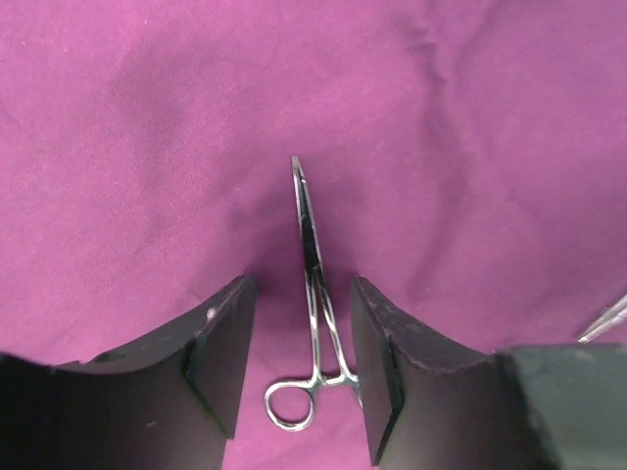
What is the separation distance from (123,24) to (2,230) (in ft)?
0.280

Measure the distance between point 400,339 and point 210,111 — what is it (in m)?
0.094

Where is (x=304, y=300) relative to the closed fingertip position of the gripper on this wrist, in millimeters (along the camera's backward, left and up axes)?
(-6, -1, -8)

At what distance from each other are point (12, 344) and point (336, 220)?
0.140 metres

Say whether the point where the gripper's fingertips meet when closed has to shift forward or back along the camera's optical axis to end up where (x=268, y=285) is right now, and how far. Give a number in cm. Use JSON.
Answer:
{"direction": "back", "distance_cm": 2.1}

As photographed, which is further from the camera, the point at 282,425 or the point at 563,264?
the point at 282,425

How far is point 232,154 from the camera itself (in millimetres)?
131

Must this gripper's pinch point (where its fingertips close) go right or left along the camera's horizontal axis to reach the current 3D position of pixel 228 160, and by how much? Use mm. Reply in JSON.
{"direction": "left", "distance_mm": 24}

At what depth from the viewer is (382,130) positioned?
0.431 feet

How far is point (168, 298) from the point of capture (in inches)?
5.94

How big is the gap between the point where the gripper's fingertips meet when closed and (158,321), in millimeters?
61

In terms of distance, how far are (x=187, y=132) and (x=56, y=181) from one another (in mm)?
49

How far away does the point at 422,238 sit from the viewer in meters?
0.148

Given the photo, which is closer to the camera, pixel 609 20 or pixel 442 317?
pixel 609 20

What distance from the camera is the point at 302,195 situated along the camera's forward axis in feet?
0.455

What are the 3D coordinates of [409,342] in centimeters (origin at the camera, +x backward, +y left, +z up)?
(-7.9, -1.9, -2.1)

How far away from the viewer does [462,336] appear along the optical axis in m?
0.168

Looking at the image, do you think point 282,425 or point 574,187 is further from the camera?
point 282,425

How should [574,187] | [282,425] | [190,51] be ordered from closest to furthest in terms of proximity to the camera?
[190,51], [574,187], [282,425]

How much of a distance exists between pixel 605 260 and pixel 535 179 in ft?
0.171

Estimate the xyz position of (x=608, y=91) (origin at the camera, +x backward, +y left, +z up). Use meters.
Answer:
(-0.131, -0.101, 0.051)

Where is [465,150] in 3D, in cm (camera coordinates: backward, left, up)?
(-13.6, -5.3, 3.2)

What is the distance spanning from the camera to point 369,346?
0.080 meters

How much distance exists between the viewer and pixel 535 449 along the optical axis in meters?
0.029

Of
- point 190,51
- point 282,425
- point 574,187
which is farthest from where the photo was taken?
point 282,425

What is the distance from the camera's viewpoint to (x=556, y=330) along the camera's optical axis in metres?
0.170

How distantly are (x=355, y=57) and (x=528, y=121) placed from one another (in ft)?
0.214
